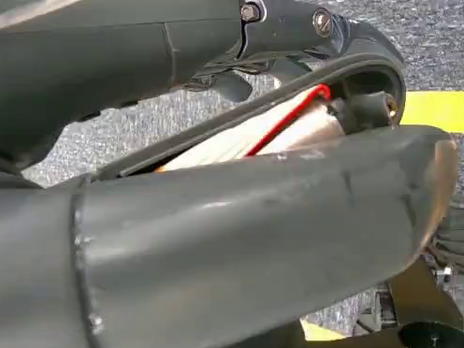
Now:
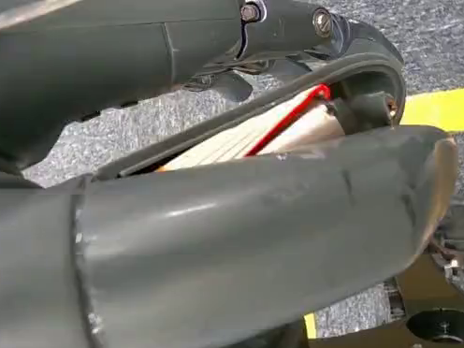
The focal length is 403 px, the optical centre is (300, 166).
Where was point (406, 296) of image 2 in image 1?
[397, 298]
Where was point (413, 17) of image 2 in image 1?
[435, 11]
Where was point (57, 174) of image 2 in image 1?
hidden
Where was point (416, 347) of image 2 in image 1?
out of view
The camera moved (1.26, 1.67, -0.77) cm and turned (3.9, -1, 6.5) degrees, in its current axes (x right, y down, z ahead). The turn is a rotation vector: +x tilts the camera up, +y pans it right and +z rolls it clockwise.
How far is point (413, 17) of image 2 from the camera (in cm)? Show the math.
Same point in image 1: (435, 11)
Lens distortion: small
Corrected for the turn = (435, 11) rotated by (-3.9, 1, -6.5) degrees = (423, 27)
Parallax in x = 423 − 413 = 10 px
Pixels from centre = 423 − 300 = 123 px
Depth = (focal length × move right − pixels from centre × move ahead) ÷ parallax = (403 × 1.26 − 123 × (-0.77)) ÷ 10 = (507.78 − (-94.71)) ÷ 10 = 602.49 ÷ 10 = 60.2 cm
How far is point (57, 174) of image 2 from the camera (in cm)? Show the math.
Same point in image 1: hidden, so can't triangulate
Depth by eye ≈ 121.5 cm
